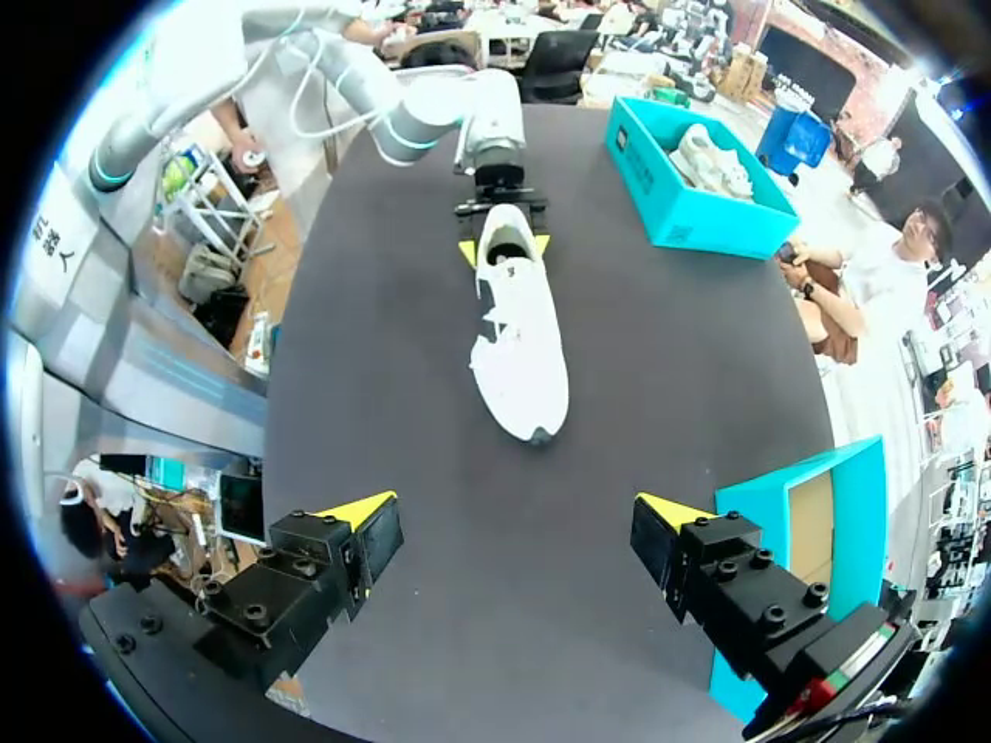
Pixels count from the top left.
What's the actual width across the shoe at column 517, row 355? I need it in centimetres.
9.0 centimetres
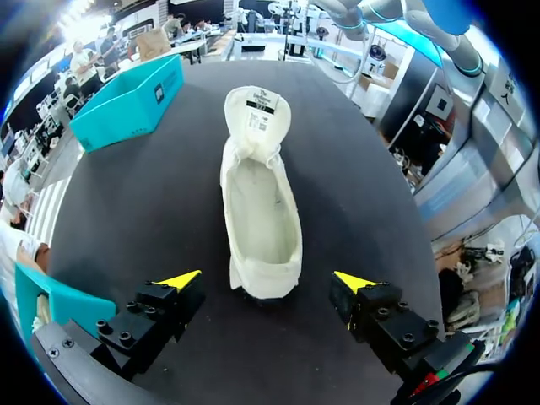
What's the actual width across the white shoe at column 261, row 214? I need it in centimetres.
7.4 centimetres
